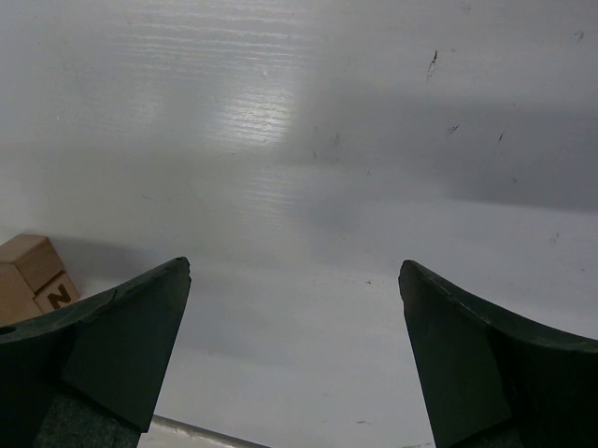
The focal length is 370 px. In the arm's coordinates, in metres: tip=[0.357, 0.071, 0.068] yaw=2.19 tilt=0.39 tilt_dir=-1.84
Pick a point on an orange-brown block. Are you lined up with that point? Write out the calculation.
Orange-brown block: at (32, 252)
Spot straight below the gripper: (323, 202)
Error right in the picture ≈ -0.208 m
Error up in the picture ≈ -0.061 m
Picture right, in the arm's axes = (cos(yaw), sin(yaw)) = (cos(2.19), sin(2.19)) = (-0.580, 0.814)
Picture up, in the arm's axes = (-sin(yaw), cos(yaw)) = (-0.814, -0.580)
Move = error right × picture right + error up × picture up = -0.208 × (-0.580, 0.814) + (-0.061) × (-0.814, -0.580) = (0.170, -0.134) m
Target = tip + move = (0.357, 0.071) + (0.170, -0.134) = (0.527, -0.063) m
Length of the move = √(0.170² + (-0.134)²) = 0.216 m
Lined up (within 0.02 m)? 0.216 ≥ 0.02, so no
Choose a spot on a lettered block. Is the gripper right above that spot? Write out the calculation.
Lettered block: at (59, 294)
Spot straight below the gripper: (323, 202)
Error right in the picture ≈ -0.206 m
Error up in the picture ≈ -0.104 m
Picture right, in the arm's axes = (cos(yaw), sin(yaw)) = (cos(2.19), sin(2.19)) = (-0.580, 0.814)
Picture up, in the arm's axes = (-sin(yaw), cos(yaw)) = (-0.814, -0.580)
Move = error right × picture right + error up × picture up = -0.206 × (-0.580, 0.814) + (-0.104) × (-0.814, -0.580) = (0.204, -0.107) m
Target = tip + move = (0.357, 0.071) + (0.204, -0.107) = (0.561, -0.036) m
Length of the move = √(0.204² + (-0.107)²) = 0.230 m
Lined up (within 0.02 m)? 0.230 ≥ 0.02, so no
